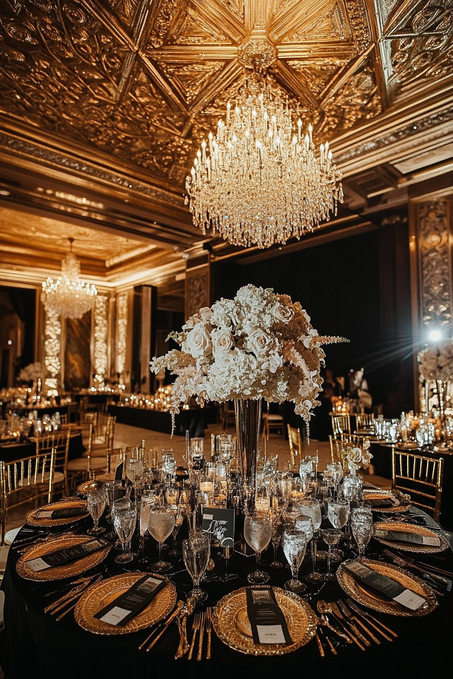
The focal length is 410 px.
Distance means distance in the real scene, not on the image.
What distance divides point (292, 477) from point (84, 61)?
4467 millimetres

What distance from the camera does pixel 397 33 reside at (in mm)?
3826

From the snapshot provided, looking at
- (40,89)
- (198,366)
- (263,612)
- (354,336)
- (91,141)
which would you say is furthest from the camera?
(354,336)

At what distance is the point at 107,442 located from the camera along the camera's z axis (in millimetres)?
5230

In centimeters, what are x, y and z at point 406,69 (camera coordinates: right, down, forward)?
(191, -286, 431)

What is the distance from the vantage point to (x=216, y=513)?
5.09 feet

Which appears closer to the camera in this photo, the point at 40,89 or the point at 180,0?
the point at 180,0

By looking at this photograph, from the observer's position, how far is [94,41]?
3.90m

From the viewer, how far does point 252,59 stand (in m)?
4.15

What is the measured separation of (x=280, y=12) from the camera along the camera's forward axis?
366 cm

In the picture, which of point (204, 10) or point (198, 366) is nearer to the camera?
point (198, 366)

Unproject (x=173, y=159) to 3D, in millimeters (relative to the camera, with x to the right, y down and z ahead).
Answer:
(-812, -2735, 6188)

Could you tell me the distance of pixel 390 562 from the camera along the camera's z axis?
153cm

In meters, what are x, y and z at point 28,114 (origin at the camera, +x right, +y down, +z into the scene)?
(-2.45, -2.77, 5.01)

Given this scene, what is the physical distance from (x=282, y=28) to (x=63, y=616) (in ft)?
15.4

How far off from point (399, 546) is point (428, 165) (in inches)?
234

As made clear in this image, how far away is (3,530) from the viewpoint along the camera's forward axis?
2.49 m

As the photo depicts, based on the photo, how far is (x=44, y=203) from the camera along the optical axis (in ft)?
22.6

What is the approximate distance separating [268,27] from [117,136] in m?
2.56

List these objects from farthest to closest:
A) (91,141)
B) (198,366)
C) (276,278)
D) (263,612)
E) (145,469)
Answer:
(276,278) > (91,141) > (145,469) > (198,366) > (263,612)

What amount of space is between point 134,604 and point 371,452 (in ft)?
11.5

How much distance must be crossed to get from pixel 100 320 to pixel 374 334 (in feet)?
29.6

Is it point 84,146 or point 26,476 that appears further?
point 84,146
